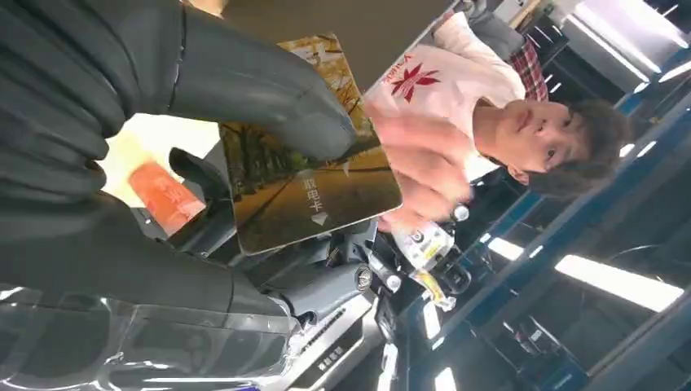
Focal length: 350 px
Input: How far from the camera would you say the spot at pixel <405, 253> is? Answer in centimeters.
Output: That's 189.7 centimeters.
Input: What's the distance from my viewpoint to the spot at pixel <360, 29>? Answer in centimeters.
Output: Approximately 34.5 centimeters.
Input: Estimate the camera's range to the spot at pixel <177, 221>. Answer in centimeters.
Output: Depth: 52.7 centimeters.
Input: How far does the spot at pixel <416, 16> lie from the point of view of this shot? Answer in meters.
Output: 0.321 meters.
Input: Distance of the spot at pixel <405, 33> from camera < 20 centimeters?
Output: No.
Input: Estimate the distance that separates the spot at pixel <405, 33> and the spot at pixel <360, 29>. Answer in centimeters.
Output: Somewhere around 4.9 centimeters.
